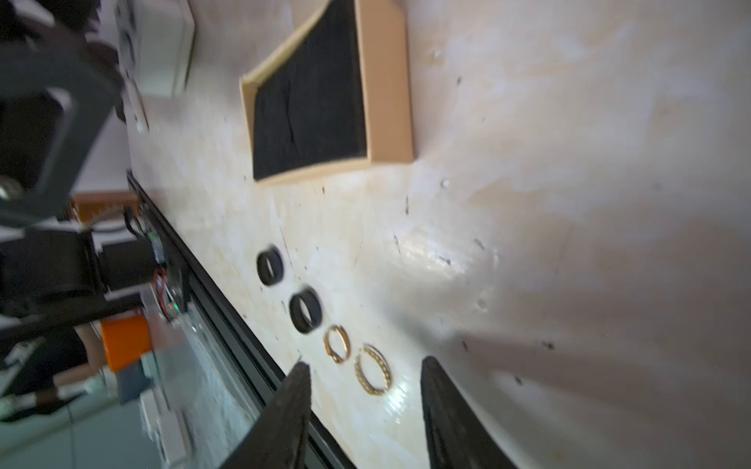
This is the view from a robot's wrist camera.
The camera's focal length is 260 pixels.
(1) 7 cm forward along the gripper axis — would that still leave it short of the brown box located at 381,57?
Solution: No
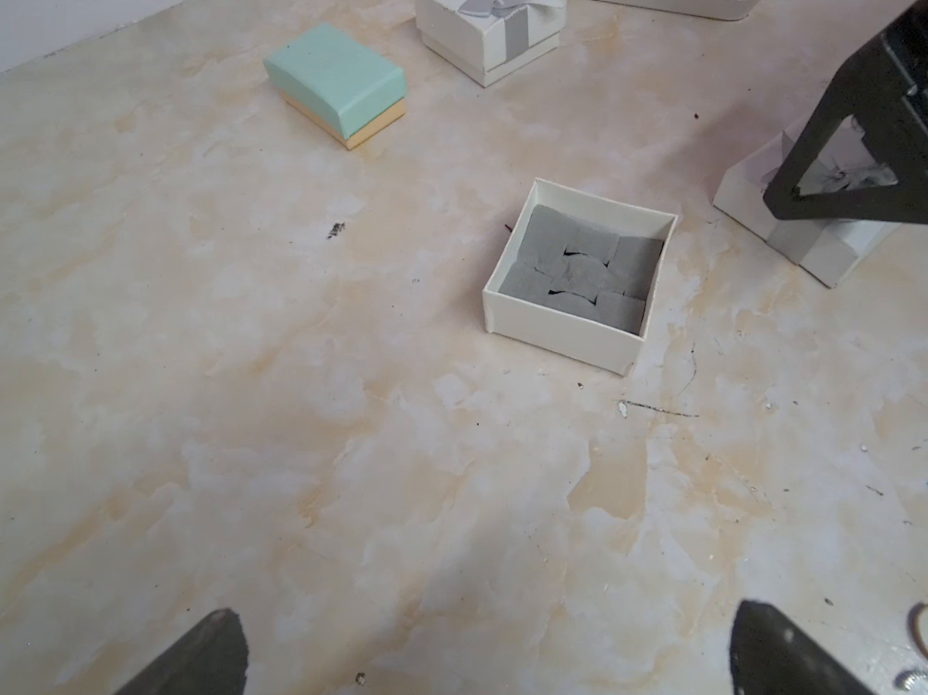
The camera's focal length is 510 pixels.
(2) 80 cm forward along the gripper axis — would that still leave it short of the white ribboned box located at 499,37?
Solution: No
